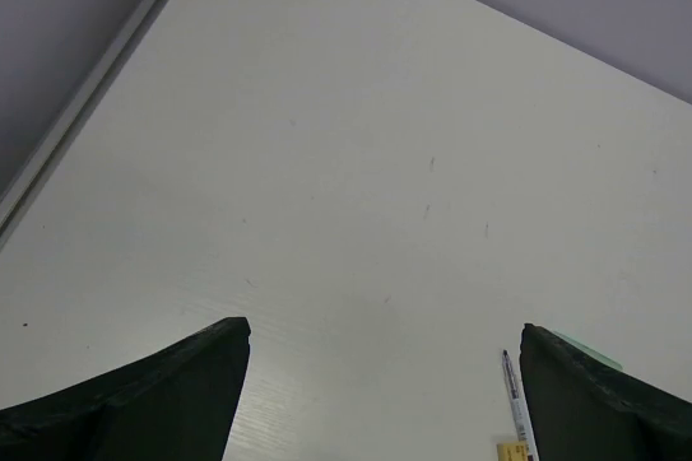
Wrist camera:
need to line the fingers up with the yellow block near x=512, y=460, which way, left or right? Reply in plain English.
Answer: The side of the gripper that the yellow block near x=512, y=460 is on is the right.
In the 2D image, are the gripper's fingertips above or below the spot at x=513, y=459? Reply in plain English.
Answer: In the 2D image, the gripper's fingertips are above the spot at x=513, y=459.
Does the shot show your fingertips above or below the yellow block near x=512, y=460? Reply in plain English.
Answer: The fingertips appear above the yellow block near x=512, y=460 in the shot.
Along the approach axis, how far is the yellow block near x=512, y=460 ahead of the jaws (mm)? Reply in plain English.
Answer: The yellow block near x=512, y=460 lies ahead of the gripper tips, along the gripper axis, by 64 mm.
